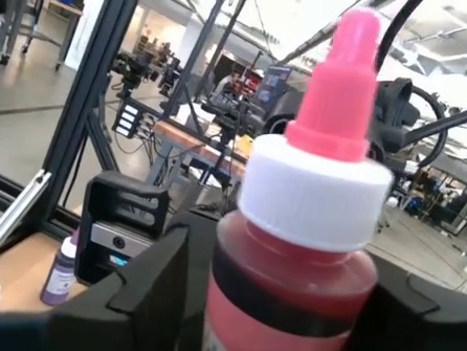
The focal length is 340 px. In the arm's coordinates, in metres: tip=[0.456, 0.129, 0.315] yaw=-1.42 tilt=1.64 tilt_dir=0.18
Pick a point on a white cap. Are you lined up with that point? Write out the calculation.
White cap: pixel (313, 196)
Going straight down, the gripper lands: below the image
Gap right in the image ≈ -0.006 m
Gap up in the image ≈ -0.039 m, ignoring height (the point only appears above the landing spot because of the viewpoint)
Image right, in the arm's axes = (cos(yaw), sin(yaw)) = (cos(-1.42), sin(-1.42)) = (0.150, -0.989)
Image up, in the arm's axes = (-sin(yaw), cos(yaw)) = (0.989, 0.150)
Move = gap right × image right + gap up × image up = -0.006 × (0.150, -0.989) + (-0.039) × (0.989, 0.150) = (-0.039, 0.000) m
New position = tip + move = (0.456, 0.129) + (-0.039, 0.000) = (0.417, 0.129) m
Length of the move = √((-0.039)² + 0.000²) = 0.039 m
Lined up (within 0.02 m)? 0.039 ≥ 0.02, so no
